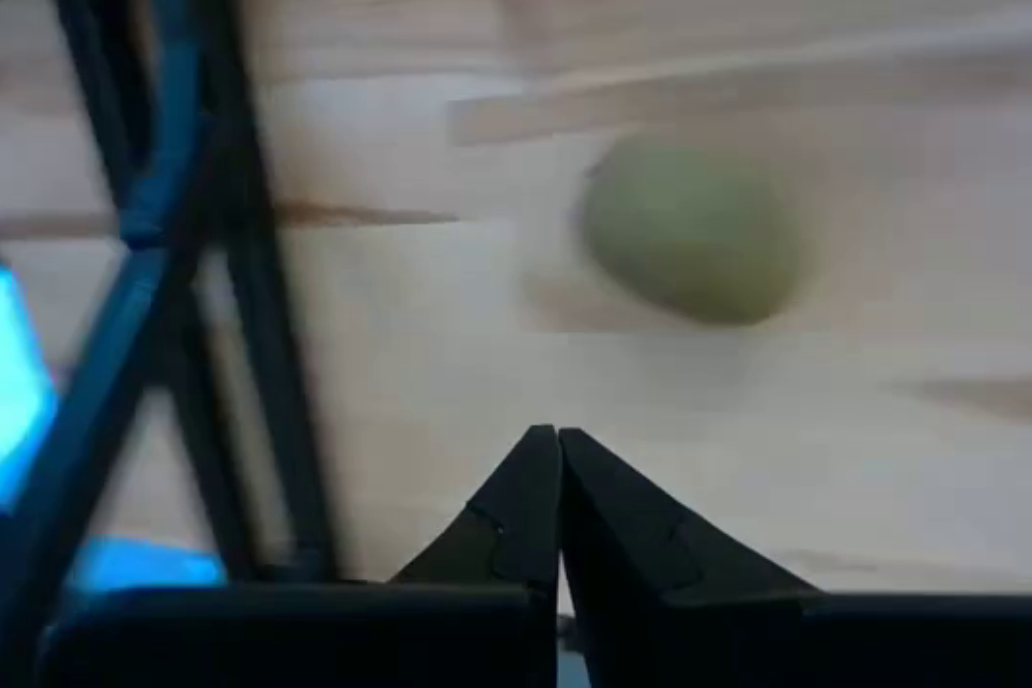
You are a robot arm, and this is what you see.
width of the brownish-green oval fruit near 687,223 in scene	5.1 centimeters
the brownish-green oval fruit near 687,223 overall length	7.7 centimeters
